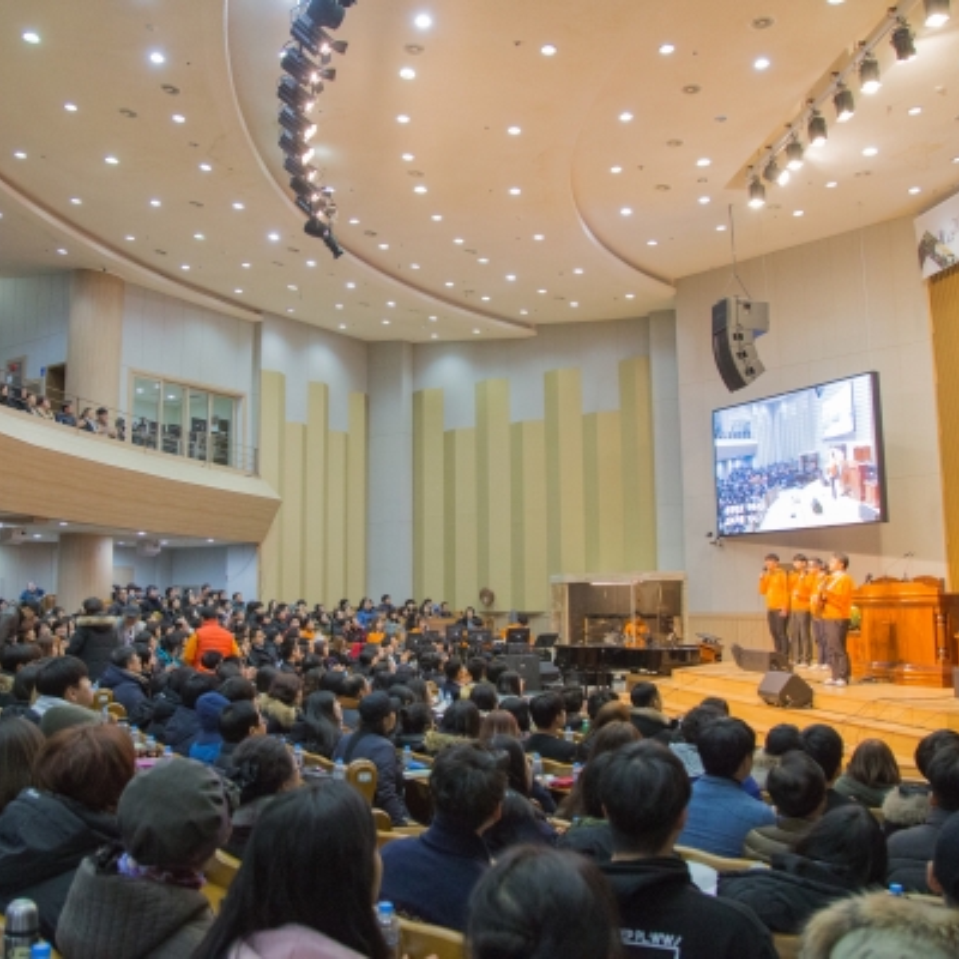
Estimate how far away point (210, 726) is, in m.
4.992
